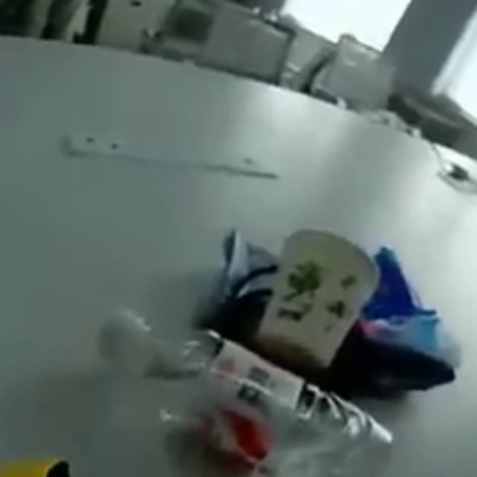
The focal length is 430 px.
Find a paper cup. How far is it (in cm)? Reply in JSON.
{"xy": [328, 275], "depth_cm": 28.3}
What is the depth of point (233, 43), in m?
1.910
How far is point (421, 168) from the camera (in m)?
1.077
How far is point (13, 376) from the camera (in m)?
0.205
